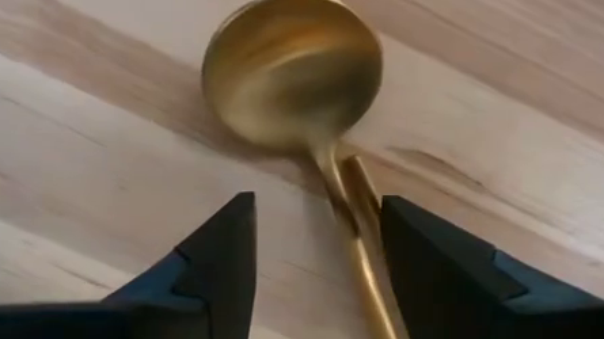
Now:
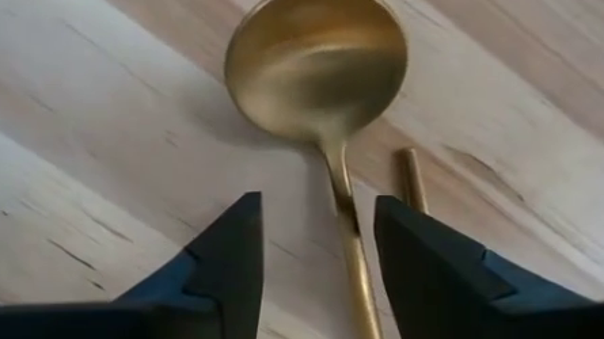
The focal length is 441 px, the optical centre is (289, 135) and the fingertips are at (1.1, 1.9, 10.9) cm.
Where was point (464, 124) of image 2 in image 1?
[408, 123]
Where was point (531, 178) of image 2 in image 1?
[486, 163]
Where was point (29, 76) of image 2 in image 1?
out of view
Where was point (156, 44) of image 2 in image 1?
[92, 100]
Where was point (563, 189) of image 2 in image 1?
[523, 168]
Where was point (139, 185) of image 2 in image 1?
[109, 234]
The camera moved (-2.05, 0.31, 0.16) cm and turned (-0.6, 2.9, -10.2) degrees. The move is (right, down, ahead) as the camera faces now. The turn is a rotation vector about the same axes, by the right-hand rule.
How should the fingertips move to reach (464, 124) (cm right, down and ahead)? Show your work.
Match in image 1: (408, 123)
Lens distortion: small
With the camera's turn undone = (408, 123) rotated by (0.6, -2.9, 10.2) degrees = (385, 138)
Shift in x = 385 - 464 = -79 px
Pixels from centre = 385 - 289 = 96 px
Depth = (focal length * move right - pixels from centre * move ahead) / shift = (441 * (-2.05) - 96 * 0.16) / (-79) = (-904.05 - 15.36) / (-79) = -919.41 / (-79) = 11.6 cm
Right of the camera = (x - centre x) * depth / focal length = (464 - 289) * 11.6 / 441 = 4.6 cm
Down from the camera = (y - centre y) * depth / focal length = (124 - 135) * 11.6 / 441 = -0.3 cm
From the fingertips = (right, down, depth) - fingertips = (4.6, -0.3, 11.6) - (1.1, 1.9, 10.9) = (3.5, -2.2, 0.7) cm
Between the fingers? maybe
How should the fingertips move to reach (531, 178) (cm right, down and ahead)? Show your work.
Match in image 1: (486, 163)
Lens distortion: small
With the camera's turn undone = (486, 163) rotated by (0.6, -2.9, 10.2) degrees = (452, 190)
Shift in x = 452 - 531 = -79 px
Pixels from centre = 452 - 289 = 163 px
Depth = (focal length * move right - pixels from centre * move ahead) / shift = (441 * (-2.05) - 163 * 0.16) / (-79) = (-904.05 - 26.08) / (-79) = -930.13 / (-79) = 11.8 cm
Right of the camera = (x - centre x) * depth / focal length = (531 - 289) * 11.8 / 441 = 6.5 cm
Down from the camera = (y - centre y) * depth / focal length = (178 - 135) * 11.8 / 441 = 1.2 cm
From the fingertips = (right, down, depth) - fingertips = (6.5, 1.2, 11.8) - (1.1, 1.9, 10.9) = (5.4, -0.7, 0.9) cm
Between the fingers? no
